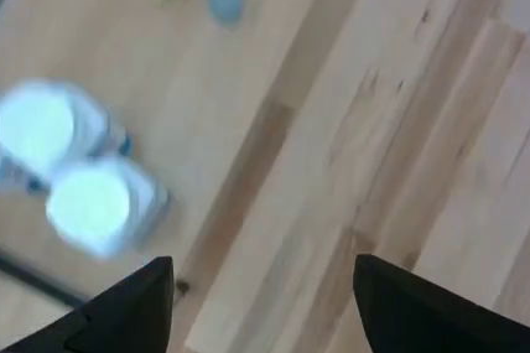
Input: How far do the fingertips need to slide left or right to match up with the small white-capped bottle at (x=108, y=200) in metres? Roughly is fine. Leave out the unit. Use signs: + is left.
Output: 0.07
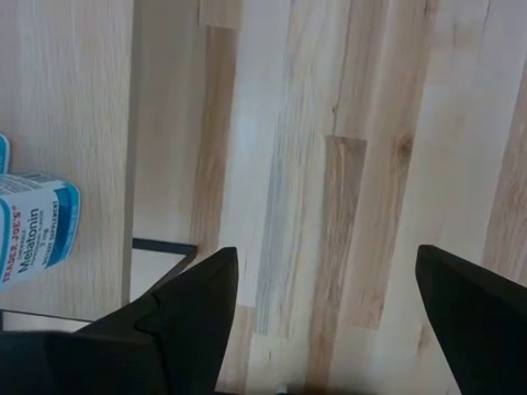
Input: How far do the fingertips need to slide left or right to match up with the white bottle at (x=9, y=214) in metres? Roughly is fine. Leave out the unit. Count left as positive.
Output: 0.14
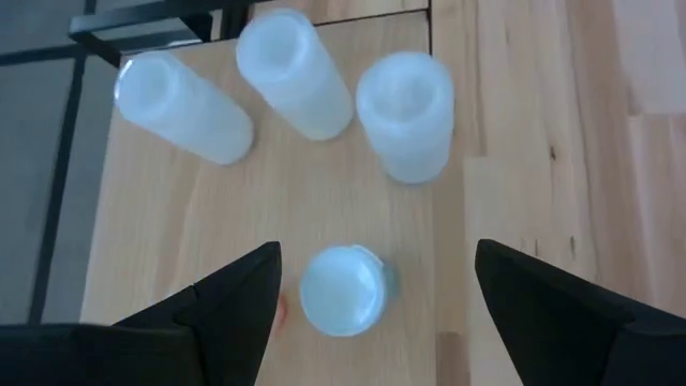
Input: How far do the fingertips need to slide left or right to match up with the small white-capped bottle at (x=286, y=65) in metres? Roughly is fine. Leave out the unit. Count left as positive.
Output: 0.03
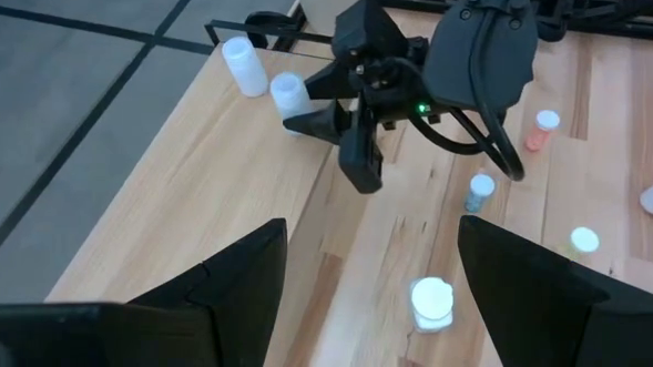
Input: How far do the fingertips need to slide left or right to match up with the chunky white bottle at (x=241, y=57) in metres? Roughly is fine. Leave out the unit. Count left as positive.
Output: 0.11
